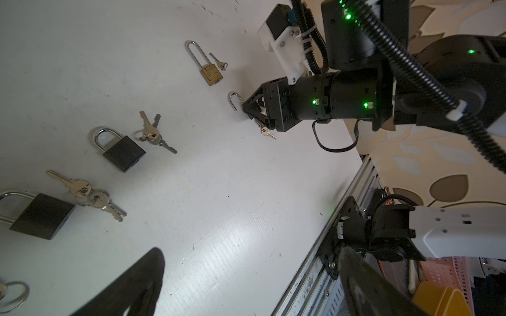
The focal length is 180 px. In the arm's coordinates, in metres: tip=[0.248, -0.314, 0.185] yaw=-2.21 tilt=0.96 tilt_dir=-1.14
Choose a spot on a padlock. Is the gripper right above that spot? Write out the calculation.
Padlock: at (125, 153)
Where the gripper would land: (174, 239)
Error right in the picture: about -0.069 m
Error up in the picture: about 0.092 m
Picture right, in the arm's axes = (cos(yaw), sin(yaw)) = (cos(-2.21), sin(-2.21)) = (-0.597, -0.803)
Picture up, in the arm's axes = (-sin(yaw), cos(yaw)) = (0.803, -0.597)
Move = error right * picture right + error up * picture up = -0.069 * (-0.597, -0.803) + 0.092 * (0.803, -0.597) = (0.115, 0.000) m
New position = tip + move = (0.248, -0.314) + (0.115, 0.000) = (0.363, -0.314) m
Length of the move = sqrt(0.115^2 + 0.000^2) = 0.115 m
Lined up (within 0.02 m)? 0.115 >= 0.02, so no
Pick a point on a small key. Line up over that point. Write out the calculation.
Small key: at (222, 65)
Where the gripper would land: (174, 239)
Error right in the picture: about 0.042 m
Error up in the picture: about 0.275 m
Picture right, in the arm's axes = (cos(yaw), sin(yaw)) = (cos(-2.21), sin(-2.21)) = (-0.597, -0.803)
Picture up, in the arm's axes = (-sin(yaw), cos(yaw)) = (0.803, -0.597)
Move = error right * picture right + error up * picture up = 0.042 * (-0.597, -0.803) + 0.275 * (0.803, -0.597) = (0.196, -0.198) m
New position = tip + move = (0.248, -0.314) + (0.196, -0.198) = (0.444, -0.512) m
Length of the move = sqrt(0.196^2 + (-0.198)^2) = 0.279 m
Lined up before moving (within 0.02 m)? 0.279 >= 0.02, so no
